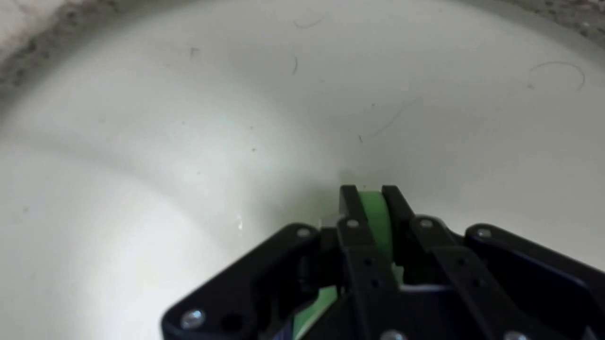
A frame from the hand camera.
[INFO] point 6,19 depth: 3.7 inches.
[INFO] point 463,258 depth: 3.9 inches.
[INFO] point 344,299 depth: 3.6 inches.
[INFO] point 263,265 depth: 4.0 inches.
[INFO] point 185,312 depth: 3.3 inches.
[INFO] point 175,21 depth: 5.0 inches.
